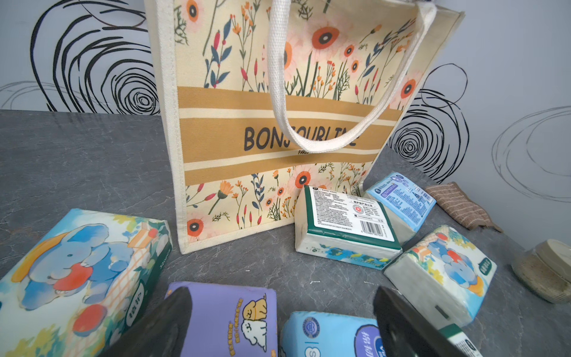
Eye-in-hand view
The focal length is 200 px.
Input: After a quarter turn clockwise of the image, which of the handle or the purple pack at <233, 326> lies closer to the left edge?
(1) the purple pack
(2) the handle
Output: (1) the purple pack
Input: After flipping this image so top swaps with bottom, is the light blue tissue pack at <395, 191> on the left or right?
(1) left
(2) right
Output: (2) right
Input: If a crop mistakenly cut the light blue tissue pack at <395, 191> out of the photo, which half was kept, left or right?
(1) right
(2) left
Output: (2) left
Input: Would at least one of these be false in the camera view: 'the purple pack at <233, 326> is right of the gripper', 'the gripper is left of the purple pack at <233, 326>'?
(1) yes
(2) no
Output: (1) yes
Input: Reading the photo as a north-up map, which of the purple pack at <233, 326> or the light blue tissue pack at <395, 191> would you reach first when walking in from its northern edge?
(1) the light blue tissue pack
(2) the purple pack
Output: (1) the light blue tissue pack
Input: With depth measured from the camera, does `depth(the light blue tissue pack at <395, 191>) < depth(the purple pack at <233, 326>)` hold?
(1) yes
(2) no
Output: (2) no
